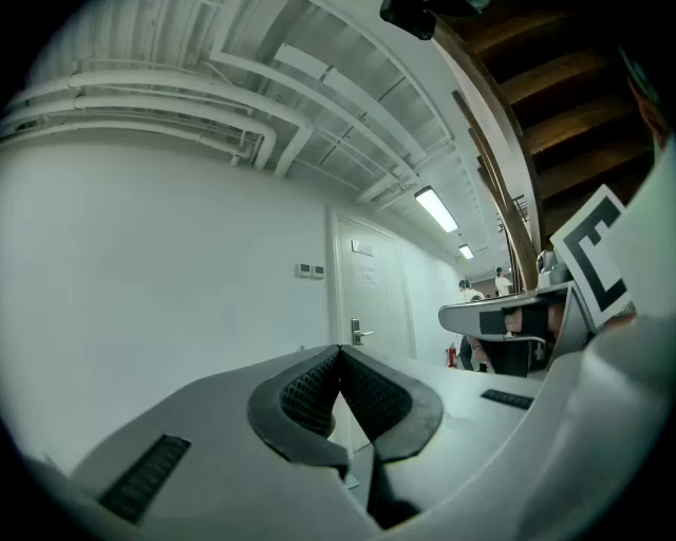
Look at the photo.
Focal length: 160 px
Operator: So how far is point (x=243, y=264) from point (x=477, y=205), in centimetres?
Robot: About 344.6 cm.
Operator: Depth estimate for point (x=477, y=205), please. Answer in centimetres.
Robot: Maybe 215.2 cm.
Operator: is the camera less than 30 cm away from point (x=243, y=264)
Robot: Nope.
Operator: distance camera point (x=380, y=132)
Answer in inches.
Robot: 44.9 in.
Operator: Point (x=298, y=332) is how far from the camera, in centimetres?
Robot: It's about 95.0 cm away.
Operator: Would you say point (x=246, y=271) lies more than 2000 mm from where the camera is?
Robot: Nope.
